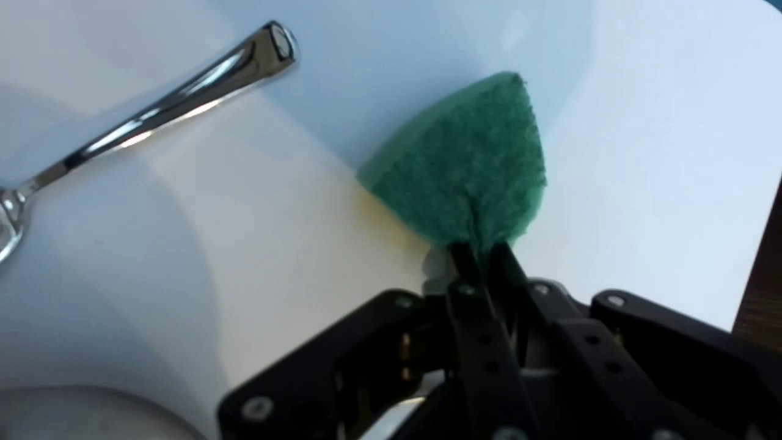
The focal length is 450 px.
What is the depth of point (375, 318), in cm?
11.3
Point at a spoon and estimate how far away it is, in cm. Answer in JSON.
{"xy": [153, 118], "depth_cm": 16.3}
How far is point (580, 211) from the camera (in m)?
0.19
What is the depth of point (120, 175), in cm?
16.7
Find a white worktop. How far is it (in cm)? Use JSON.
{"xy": [660, 171], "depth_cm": 19.1}
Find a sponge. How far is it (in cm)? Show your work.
Pixel: (470, 153)
Edge pixels: (413, 229), (533, 109)
Size in pixels = sqrt((533 - 413)^2 + (229 - 109)^2) = 170 px
Physical size ≈ 6.4 cm
Depth = focal length * physical size / size in pixels = 450 * 6.4 / 170 = 16.9 cm
